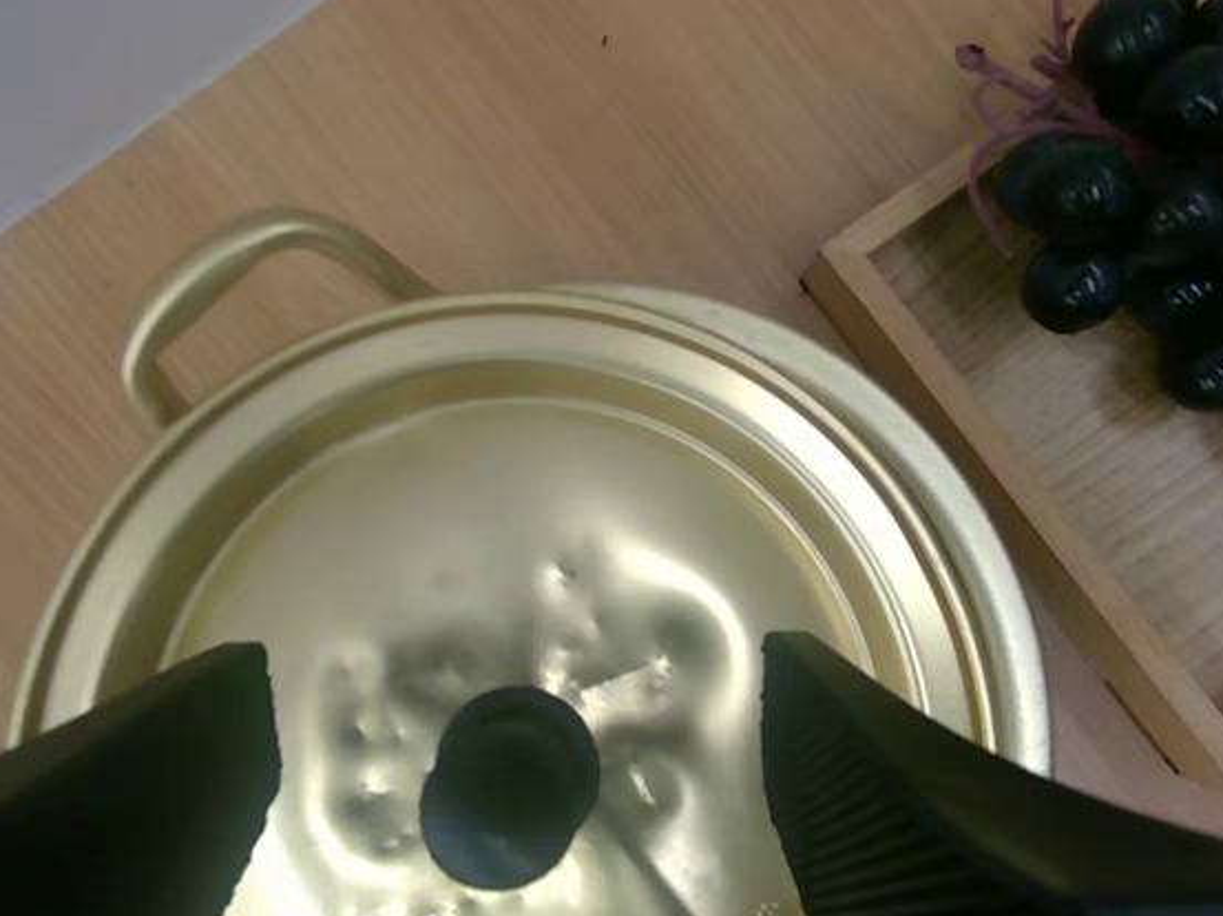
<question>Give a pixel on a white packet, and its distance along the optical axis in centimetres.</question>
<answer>White packet not found.</answer>
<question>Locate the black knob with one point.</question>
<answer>(509,782)</answer>
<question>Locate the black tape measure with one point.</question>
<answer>Not in frame.</answer>
